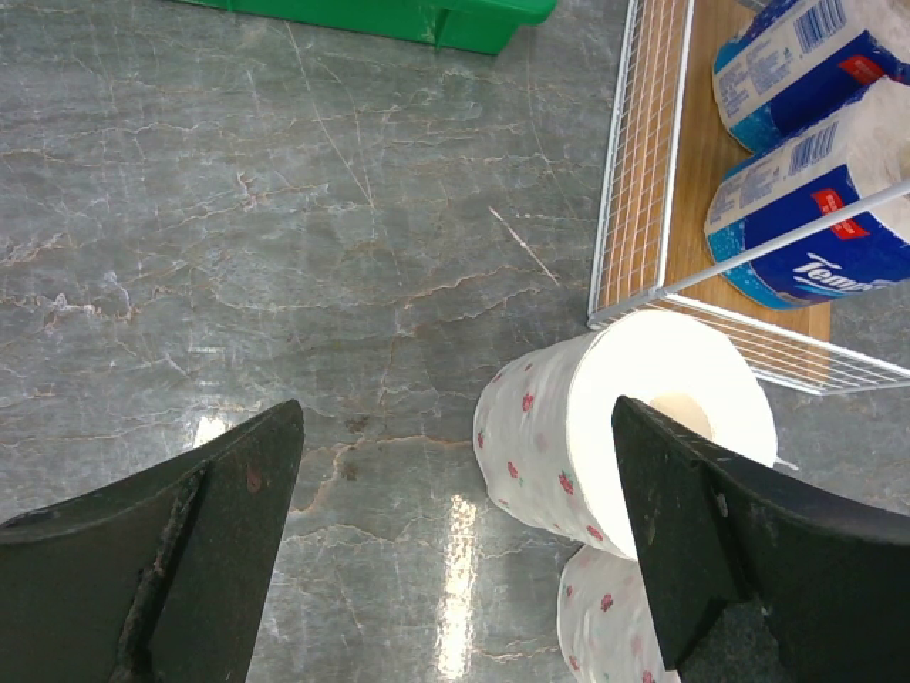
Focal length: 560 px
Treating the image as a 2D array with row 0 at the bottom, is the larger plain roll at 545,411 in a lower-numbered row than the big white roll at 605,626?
no
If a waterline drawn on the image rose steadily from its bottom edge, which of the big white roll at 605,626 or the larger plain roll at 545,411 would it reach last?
the larger plain roll
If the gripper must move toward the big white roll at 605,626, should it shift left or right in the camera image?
right
